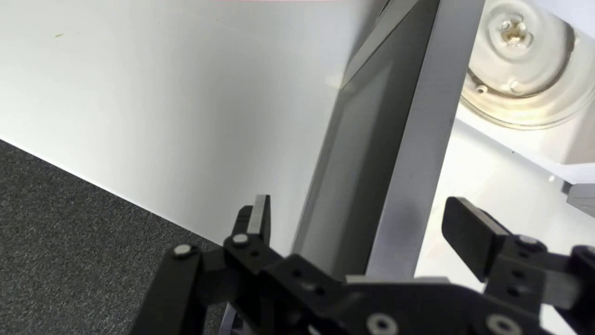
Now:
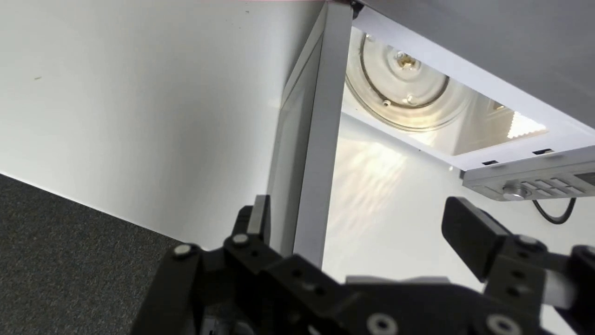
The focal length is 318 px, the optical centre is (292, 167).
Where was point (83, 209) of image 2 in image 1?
hidden
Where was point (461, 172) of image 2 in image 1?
[565, 185]
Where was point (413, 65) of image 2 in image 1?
[522, 40]
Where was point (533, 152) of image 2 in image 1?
out of view
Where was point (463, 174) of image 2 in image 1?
[568, 188]
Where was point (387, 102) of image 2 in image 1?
[483, 88]
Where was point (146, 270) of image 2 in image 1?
hidden
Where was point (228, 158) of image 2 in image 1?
[274, 147]
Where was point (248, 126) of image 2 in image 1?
[301, 109]
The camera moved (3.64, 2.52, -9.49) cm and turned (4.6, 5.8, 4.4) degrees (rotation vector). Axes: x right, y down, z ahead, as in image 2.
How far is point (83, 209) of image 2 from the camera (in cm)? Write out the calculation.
Same point in image 1: hidden, so can't triangulate
Depth by eye ≈ 129.2 cm
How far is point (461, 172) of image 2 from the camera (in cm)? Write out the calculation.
Same point in image 1: (565, 185)
Lens distortion: small
Corrected for the turn = (565, 185) rotated by (-4.6, -5.8, -4.4) degrees = (516, 190)
Shift in x = 516 - 461 = 55 px
Pixels from centre = 516 - 292 = 224 px
Depth = (focal length * move right - pixels from centre * move ahead) / shift = (318 * 3.64 - 224 * (-9.49)) / 55 = (1157.52 - (-2125.76)) / 55 = 3283.28 / 55 = 59.7 cm
